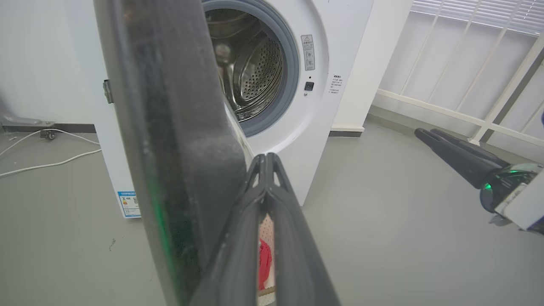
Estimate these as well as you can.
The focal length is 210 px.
Of the spot at pixel [395, 97] and the spot at pixel [335, 240], the more remote from the camera is the spot at pixel [395, 97].
From where the picture was taken, the spot at pixel [448, 276] is about 0.66 meters away.
From the lens, the spot at pixel [382, 92] is about 1.74 meters away.
The vector from the spot at pixel [382, 92] to the spot at pixel [463, 99] has a length of 0.55 meters.
Relative to the camera, the spot at pixel [463, 99] sits at a depth of 1.48 meters.
The estimated depth of the spot at pixel [447, 43] from the camera is 1.41 meters.
The camera sees the spot at pixel [401, 128] at a depth of 1.65 meters.
